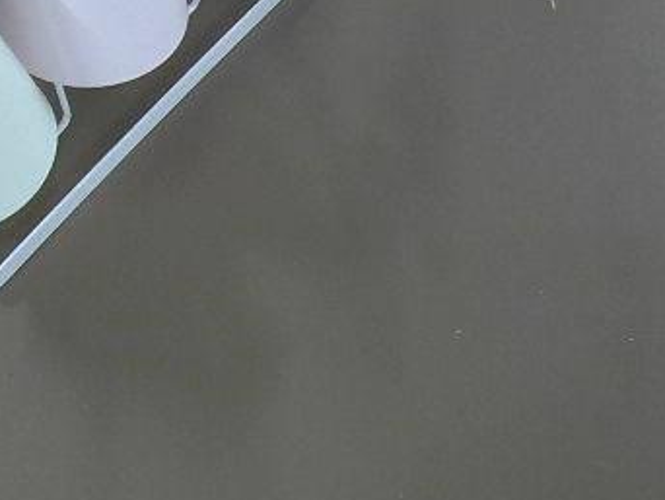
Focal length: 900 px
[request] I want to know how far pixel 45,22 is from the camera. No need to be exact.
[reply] In this image, the depth of pixel 45,22 is roughly 0.33 m.
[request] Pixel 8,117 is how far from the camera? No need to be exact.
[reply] The camera depth at pixel 8,117 is 0.31 m.
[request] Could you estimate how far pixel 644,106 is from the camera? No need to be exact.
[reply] In this image, the depth of pixel 644,106 is roughly 0.46 m.
